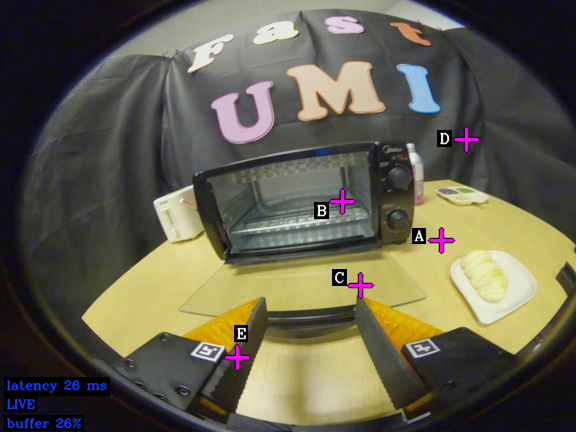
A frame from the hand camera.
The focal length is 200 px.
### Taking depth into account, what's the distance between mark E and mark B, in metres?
0.43

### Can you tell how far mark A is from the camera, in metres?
0.29

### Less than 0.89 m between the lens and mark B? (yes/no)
Yes.

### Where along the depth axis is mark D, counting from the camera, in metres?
0.56

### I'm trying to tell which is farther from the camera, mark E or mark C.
mark C

